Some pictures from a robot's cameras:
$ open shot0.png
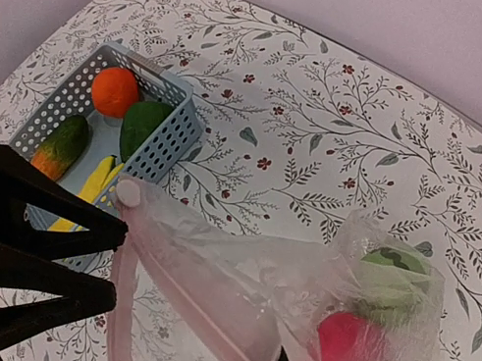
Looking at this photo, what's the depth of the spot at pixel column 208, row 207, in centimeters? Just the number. 40.3
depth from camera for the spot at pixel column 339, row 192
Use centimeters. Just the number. 38.3
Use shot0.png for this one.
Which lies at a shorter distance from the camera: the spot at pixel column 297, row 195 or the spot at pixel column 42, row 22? spot at pixel column 297, row 195
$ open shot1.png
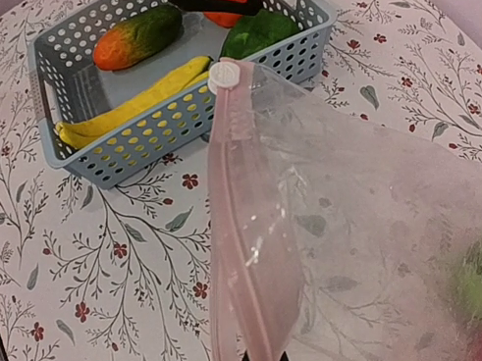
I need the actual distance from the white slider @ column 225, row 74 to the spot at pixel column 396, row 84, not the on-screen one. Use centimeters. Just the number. 27.2
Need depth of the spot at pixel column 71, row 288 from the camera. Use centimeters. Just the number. 29.2
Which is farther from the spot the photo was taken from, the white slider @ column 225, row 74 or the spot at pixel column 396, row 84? spot at pixel column 396, row 84
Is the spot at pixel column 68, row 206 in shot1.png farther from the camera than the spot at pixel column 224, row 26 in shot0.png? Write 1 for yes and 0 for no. 0
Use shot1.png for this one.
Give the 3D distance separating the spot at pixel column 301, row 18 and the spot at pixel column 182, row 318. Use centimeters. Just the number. 32.0
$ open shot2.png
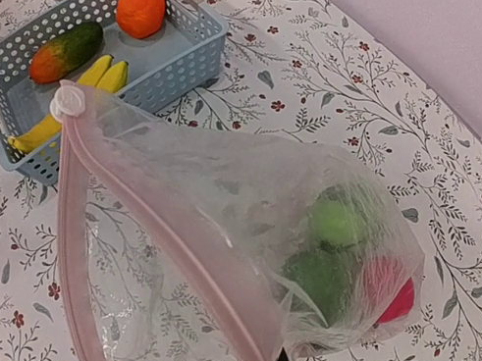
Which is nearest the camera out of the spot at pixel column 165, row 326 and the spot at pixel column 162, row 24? spot at pixel column 165, row 326
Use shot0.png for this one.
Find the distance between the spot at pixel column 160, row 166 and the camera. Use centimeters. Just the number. 40.9
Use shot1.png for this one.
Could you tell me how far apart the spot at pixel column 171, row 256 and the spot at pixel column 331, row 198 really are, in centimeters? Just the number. 15.6
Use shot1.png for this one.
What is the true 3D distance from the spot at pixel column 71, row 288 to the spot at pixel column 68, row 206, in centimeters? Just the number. 8.8
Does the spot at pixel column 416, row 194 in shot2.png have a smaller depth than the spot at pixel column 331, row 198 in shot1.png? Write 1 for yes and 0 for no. 0
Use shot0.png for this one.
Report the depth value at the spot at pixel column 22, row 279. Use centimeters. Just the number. 9.7
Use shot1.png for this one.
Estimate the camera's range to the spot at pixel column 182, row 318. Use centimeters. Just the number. 27.3
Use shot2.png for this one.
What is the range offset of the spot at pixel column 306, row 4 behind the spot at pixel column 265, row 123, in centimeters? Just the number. 9.1
